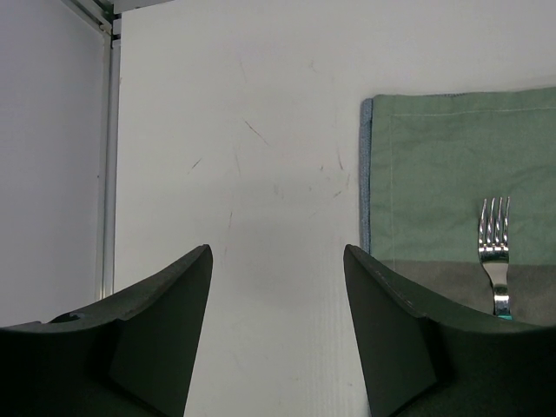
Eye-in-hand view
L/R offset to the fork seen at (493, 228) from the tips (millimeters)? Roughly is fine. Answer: right by 190 mm
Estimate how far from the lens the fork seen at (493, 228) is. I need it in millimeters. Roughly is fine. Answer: 300 mm
